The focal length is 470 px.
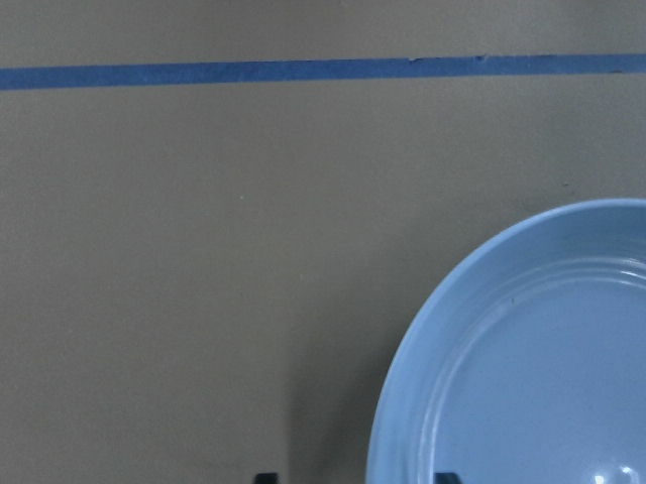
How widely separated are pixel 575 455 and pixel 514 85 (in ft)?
0.51

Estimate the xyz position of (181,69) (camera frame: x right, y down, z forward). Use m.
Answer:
(-0.060, -0.074, 0.198)

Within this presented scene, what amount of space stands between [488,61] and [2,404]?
0.785 feet

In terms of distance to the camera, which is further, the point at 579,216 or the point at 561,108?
the point at 561,108

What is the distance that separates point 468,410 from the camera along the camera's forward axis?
17.0cm

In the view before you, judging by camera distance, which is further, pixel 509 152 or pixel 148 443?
pixel 509 152

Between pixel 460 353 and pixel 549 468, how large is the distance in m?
0.05

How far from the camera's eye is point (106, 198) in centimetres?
18.4

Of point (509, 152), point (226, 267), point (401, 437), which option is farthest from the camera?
point (509, 152)

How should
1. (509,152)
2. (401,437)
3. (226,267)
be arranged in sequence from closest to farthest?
(401,437) < (226,267) < (509,152)

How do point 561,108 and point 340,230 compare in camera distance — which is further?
point 561,108

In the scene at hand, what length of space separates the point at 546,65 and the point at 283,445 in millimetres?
199

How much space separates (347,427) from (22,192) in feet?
0.50

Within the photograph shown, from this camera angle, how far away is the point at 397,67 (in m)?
0.21

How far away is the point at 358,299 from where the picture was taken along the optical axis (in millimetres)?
184

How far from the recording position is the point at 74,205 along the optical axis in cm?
18.2

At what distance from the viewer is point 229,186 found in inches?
7.44

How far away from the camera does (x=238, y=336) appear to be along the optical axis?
6.97 inches

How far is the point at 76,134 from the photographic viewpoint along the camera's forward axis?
0.19 meters

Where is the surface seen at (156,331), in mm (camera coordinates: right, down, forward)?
(-62, 33, 175)

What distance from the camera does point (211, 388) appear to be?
17.2 centimetres

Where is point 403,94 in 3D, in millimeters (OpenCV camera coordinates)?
(35, -65, 204)

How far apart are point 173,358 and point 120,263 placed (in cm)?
4.2
